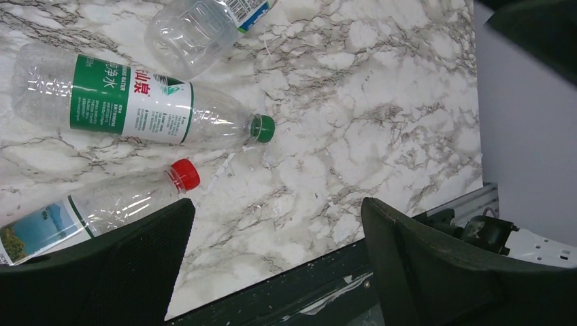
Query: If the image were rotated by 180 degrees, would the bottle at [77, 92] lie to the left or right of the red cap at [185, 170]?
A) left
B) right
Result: B
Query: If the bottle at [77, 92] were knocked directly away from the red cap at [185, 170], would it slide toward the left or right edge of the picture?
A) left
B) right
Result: A
